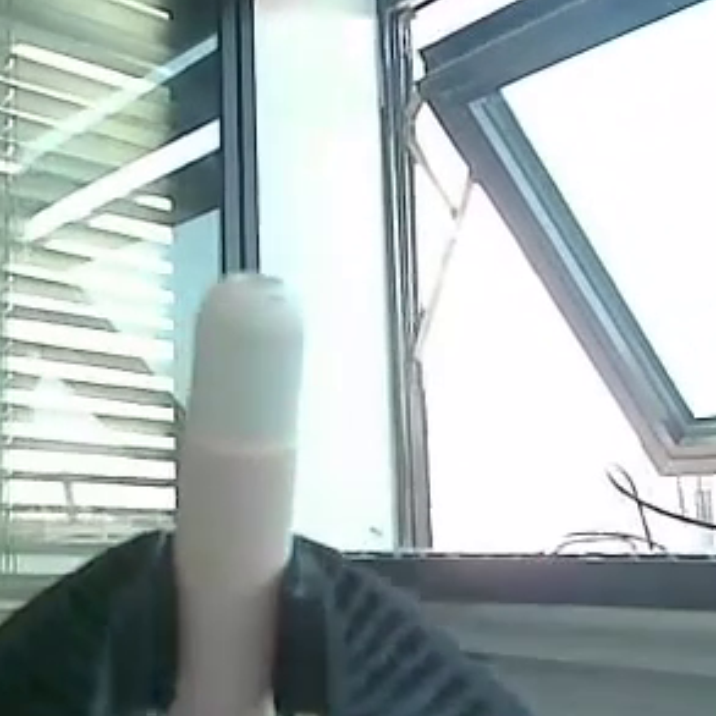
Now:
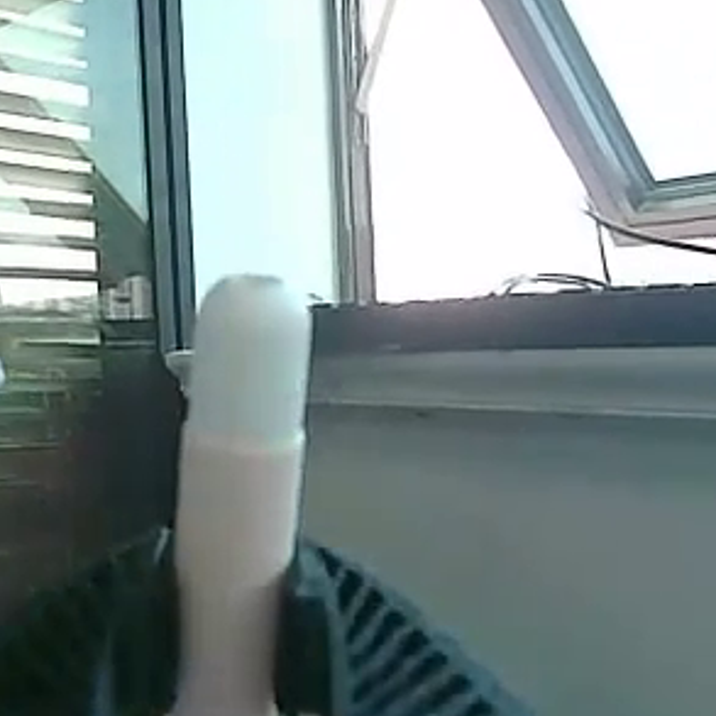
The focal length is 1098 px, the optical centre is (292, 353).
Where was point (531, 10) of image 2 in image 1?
[569, 264]
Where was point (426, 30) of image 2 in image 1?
[473, 281]
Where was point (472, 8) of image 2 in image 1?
[515, 260]
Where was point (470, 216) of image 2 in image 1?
[517, 449]
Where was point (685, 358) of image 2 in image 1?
[713, 623]
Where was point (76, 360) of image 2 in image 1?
hidden
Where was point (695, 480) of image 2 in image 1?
out of view
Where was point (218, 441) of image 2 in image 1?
moved
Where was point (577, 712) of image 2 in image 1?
out of view
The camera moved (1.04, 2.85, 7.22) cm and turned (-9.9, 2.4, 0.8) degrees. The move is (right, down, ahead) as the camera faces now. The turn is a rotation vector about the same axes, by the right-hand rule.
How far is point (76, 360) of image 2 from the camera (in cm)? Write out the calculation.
Same point in image 1: hidden, so can't triangulate
Depth by eye ≈ 75.0 cm
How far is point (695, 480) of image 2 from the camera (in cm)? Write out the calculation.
Same point in image 1: out of view, so can't triangulate
Depth by eye ≈ 48.1 cm
